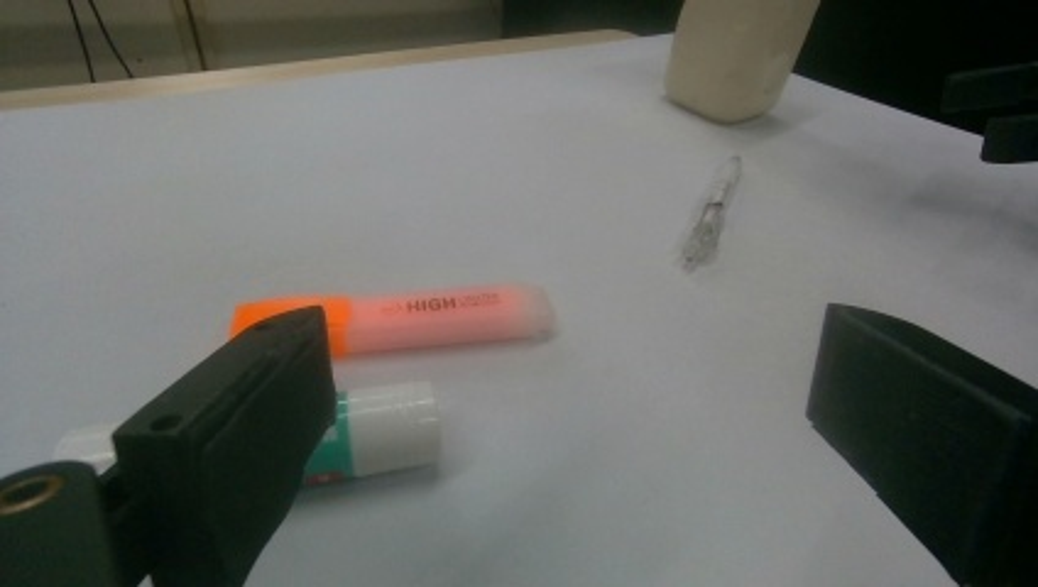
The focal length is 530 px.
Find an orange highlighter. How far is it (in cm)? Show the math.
Position in the image: (490, 311)
Edge pixels: (391, 296), (394, 347)
Size in the image = sqrt((394 - 391)**2 + (347 - 296)**2) = 51 px
Physical size ~ 2.1 cm
Distance = focal length * physical size / size in the image = 530 * 2.1 / 51 = 21.8 cm
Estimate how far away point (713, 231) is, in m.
0.303
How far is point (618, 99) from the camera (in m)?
0.452
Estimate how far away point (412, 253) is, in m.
0.256
